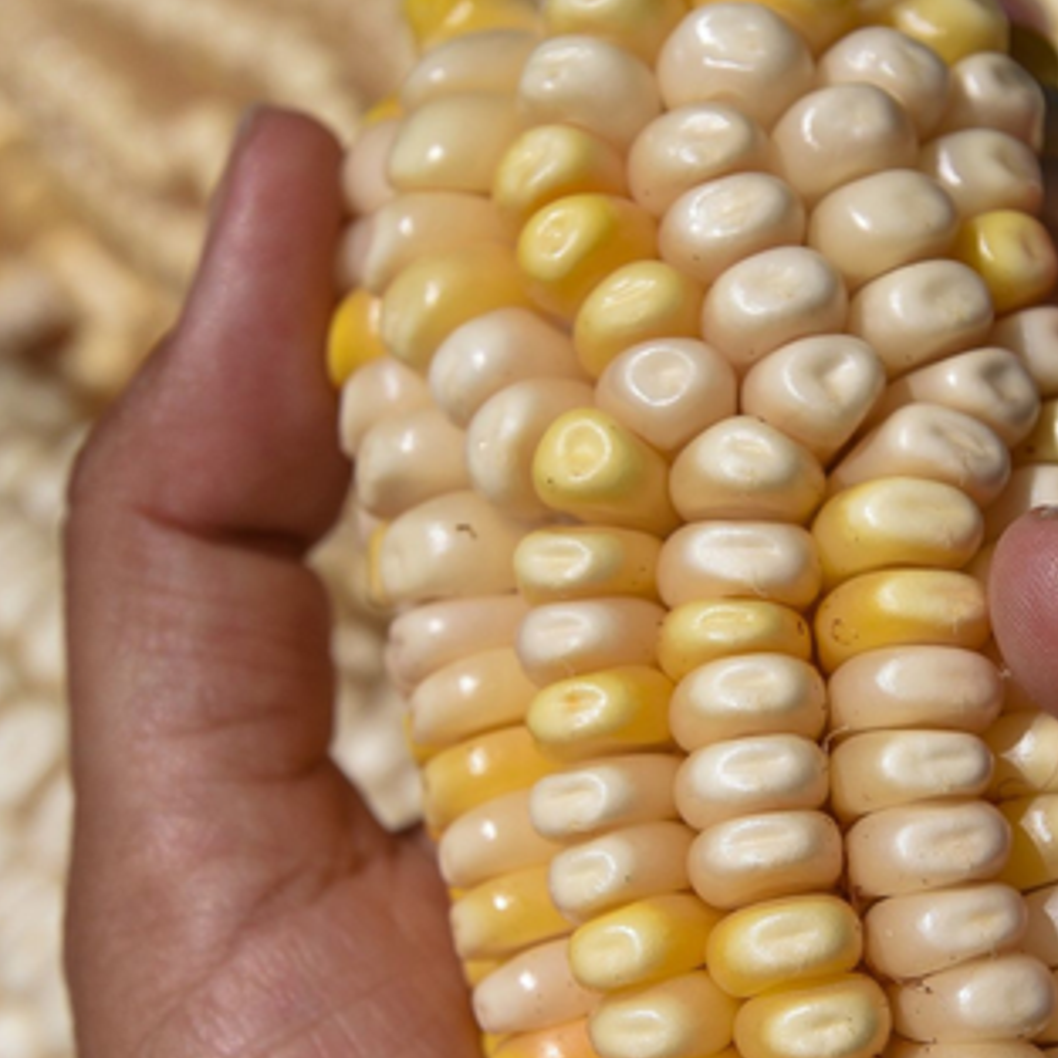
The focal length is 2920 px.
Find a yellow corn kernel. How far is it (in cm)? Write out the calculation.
Location: (900, 613)
Edges: (816, 627), (985, 603)
Apparent span = √((985 - 816)² + (627 - 603)²) = 171 px
Real span ≈ 1.0 cm
Depth = focal length × real span / apparent span = 2920 × 1.0 / 171 = 17.1 cm
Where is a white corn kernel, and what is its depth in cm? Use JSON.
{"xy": [924, 850], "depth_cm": 16.7}
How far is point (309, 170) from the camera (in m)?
0.209
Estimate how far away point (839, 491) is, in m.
0.176
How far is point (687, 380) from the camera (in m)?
0.174
